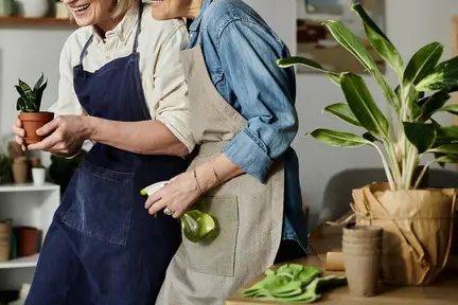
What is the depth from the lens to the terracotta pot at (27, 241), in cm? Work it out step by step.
Opposite edges: (26, 226), (26, 256)
Physical size across the view ≈ 16.9 cm
Apparent size = 256 - 226 = 30 px
Focal length ≈ 900 px
Depth = focal length × physical size / apparent size = 900 × 16.9 / 30 = 507.0 cm
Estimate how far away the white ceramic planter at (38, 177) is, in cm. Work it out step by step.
Opposite edges: (38, 167), (38, 186)
Physical size across the view ≈ 10.4 cm
Apparent size = 186 - 167 = 19 px
Depth = focal length × physical size / apparent size = 900 × 10.4 / 19 = 492.6 cm
